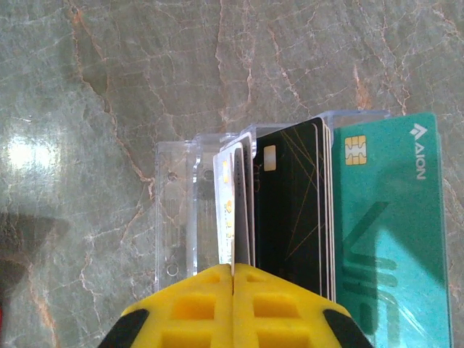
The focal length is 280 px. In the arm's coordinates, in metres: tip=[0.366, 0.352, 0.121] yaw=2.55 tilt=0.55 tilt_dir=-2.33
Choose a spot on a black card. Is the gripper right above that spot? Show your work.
Black card: at (293, 210)
Going straight down, the gripper lands at: (220, 236)
Offset right in the image ≈ 0.024 m
Offset up in the image ≈ 0.021 m
Image right, in the arm's axes = (cos(yaw), sin(yaw)) = (cos(2.55), sin(2.55)) = (-0.830, 0.558)
Image up, in the arm's axes = (-sin(yaw), cos(yaw)) = (-0.558, -0.830)
Move = offset right × image right + offset up × image up = 0.024 × (-0.830, 0.558) + 0.021 × (-0.558, -0.830) = (-0.032, -0.004) m
Target = tip + move = (0.366, 0.352) + (-0.032, -0.004) = (0.334, 0.348) m
Distance to move = √((-0.032)² + (-0.004)²) = 0.032 m
Lined up (within 0.02 m)? 0.032 ≥ 0.02, so no
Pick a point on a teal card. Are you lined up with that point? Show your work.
Teal card: at (391, 217)
Going straight down, the gripper lands at: (220, 236)
Offset right in the image ≈ 0.055 m
Offset up in the image ≈ 0.019 m
Image right, in the arm's axes = (cos(yaw), sin(yaw)) = (cos(2.55), sin(2.55)) = (-0.830, 0.558)
Image up, in the arm's axes = (-sin(yaw), cos(yaw)) = (-0.558, -0.830)
Move = offset right × image right + offset up × image up = 0.055 × (-0.830, 0.558) + 0.019 × (-0.558, -0.830) = (-0.056, 0.015) m
Target = tip + move = (0.366, 0.352) + (-0.056, 0.015) = (0.310, 0.367) m
Distance to move = √((-0.056)² + 0.015²) = 0.058 m
Lined up (within 0.02 m)? 0.058 ≥ 0.02, so no
